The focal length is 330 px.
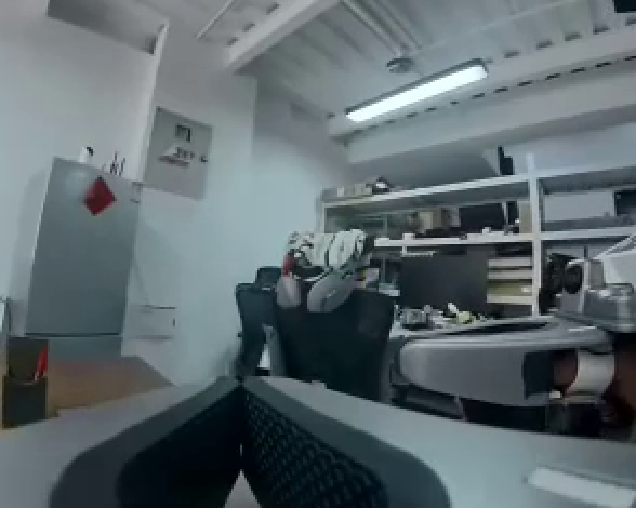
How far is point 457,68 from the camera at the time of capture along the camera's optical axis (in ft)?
6.76

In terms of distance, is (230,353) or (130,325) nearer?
(130,325)

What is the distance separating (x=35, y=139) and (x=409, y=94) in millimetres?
2686

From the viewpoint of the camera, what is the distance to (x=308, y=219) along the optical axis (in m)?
3.44

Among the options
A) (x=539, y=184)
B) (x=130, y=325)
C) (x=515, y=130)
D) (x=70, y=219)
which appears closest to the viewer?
(x=70, y=219)

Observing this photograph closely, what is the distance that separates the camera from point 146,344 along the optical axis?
1.94m

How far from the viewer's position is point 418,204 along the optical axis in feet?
10.47

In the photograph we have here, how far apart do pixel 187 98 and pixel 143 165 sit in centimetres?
66.6

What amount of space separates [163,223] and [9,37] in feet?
5.57

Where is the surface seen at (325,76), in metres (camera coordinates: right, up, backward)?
(0.126, 1.703, -2.915)

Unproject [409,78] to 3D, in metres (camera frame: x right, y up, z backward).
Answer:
(0.945, 1.658, -2.929)

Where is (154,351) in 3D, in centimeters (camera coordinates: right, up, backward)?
(-106.9, -68.3, -198.0)

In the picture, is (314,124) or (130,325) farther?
(314,124)

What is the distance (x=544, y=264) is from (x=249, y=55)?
2688 mm

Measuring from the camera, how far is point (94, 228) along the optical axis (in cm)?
135.1

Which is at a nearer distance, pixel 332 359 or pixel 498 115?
pixel 332 359

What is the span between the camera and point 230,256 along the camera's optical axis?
97.45 inches

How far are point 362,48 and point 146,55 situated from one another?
5.908 ft

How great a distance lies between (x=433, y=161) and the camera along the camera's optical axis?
382.4 cm

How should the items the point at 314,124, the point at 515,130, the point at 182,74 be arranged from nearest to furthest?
the point at 182,74, the point at 515,130, the point at 314,124

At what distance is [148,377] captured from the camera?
2.770 feet

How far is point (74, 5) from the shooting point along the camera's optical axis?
1.59 metres

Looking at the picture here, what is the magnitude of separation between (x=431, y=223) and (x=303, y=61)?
189.3 cm
